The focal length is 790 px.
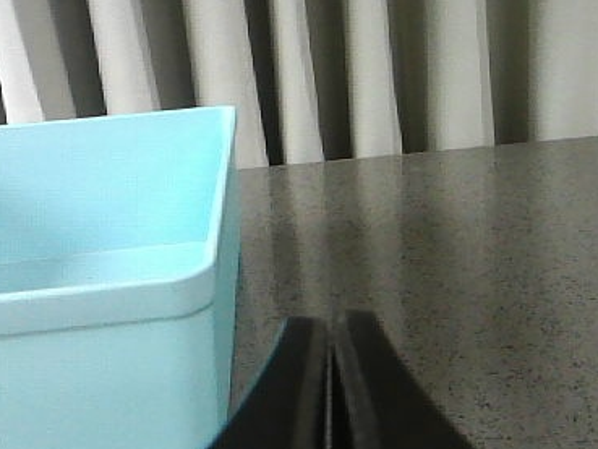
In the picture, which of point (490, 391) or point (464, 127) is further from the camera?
point (464, 127)

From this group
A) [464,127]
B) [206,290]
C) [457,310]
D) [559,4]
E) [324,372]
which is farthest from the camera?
[464,127]

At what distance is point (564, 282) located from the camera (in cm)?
46.9

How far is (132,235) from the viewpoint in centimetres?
59.0

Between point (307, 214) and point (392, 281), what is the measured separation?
0.494 ft

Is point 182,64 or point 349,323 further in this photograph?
point 182,64

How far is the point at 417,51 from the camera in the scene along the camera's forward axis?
76.0 cm

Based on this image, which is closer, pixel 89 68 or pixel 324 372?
pixel 324 372

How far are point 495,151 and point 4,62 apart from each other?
46.7 centimetres

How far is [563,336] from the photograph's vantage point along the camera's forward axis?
41.1cm

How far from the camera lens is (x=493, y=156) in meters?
0.731

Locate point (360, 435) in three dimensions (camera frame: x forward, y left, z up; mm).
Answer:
(84, -6, -22)

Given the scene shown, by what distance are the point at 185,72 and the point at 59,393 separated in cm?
55.0

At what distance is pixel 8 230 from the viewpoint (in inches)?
23.06

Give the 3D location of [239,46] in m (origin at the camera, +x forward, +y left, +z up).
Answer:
(0.745, 0.057, 0.168)

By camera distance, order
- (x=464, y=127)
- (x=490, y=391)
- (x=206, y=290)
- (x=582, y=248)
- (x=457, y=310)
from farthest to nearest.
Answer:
1. (x=464, y=127)
2. (x=582, y=248)
3. (x=457, y=310)
4. (x=490, y=391)
5. (x=206, y=290)

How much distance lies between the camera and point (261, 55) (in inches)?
30.11

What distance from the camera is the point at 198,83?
770 mm

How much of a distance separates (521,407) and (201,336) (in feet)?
0.515

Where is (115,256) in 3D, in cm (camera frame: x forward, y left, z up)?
(58.1, 13.0, -2.3)

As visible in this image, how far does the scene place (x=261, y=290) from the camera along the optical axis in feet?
1.655

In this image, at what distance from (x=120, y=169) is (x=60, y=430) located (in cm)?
30.8

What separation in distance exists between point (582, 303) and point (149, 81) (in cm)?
47.5
